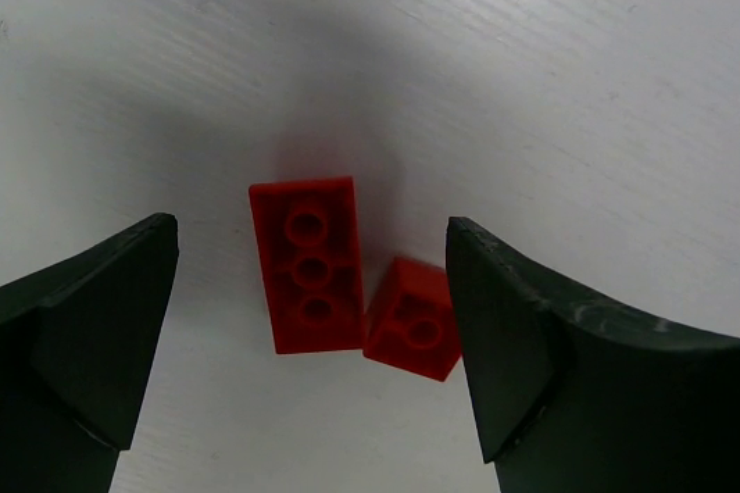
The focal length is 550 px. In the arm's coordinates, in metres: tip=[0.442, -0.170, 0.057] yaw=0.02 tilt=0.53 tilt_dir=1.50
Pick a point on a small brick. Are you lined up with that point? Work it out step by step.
Small brick: pixel (413, 320)
Going straight down, the gripper lands at: (308, 200)
Gap right in the picture ≈ 0.034 m
Gap up in the picture ≈ -0.045 m
Picture right, in the arm's axes = (cos(yaw), sin(yaw)) = (cos(0.02), sin(0.02)) = (1.000, 0.020)
Picture up, in the arm's axes = (-sin(yaw), cos(yaw)) = (-0.020, 1.000)
Move = gap right × picture right + gap up × picture up = 0.034 × (1.000, 0.020) + (-0.045) × (-0.020, 1.000) = (0.035, -0.044) m
Goal = tip + move = (0.442, -0.170) + (0.035, -0.044) = (0.477, -0.214) m
Length of the move = √(0.035² + (-0.044)²) = 0.056 m
Lined up (within 0.02 m)? 0.056 ≥ 0.02, so no
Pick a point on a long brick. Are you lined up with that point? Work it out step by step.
Long brick: pixel (306, 264)
Going straight down, the gripper lands at: (308, 200)
Gap right in the picture ≈ -0.001 m
Gap up in the picture ≈ -0.024 m
Picture right, in the arm's axes = (cos(yaw), sin(yaw)) = (cos(0.02), sin(0.02)) = (1.000, 0.020)
Picture up, in the arm's axes = (-sin(yaw), cos(yaw)) = (-0.020, 1.000)
Move = gap right × picture right + gap up × picture up = -0.001 × (1.000, 0.020) + (-0.024) × (-0.020, 1.000) = (-0.001, -0.024) m
Goal = tip + move = (0.442, -0.170) + (-0.001, -0.024) = (0.441, -0.194) m
Length of the move = √((-0.001)² + (-0.024)²) = 0.024 m
Lined up (within 0.02 m)? 0.024 ≥ 0.02, so no
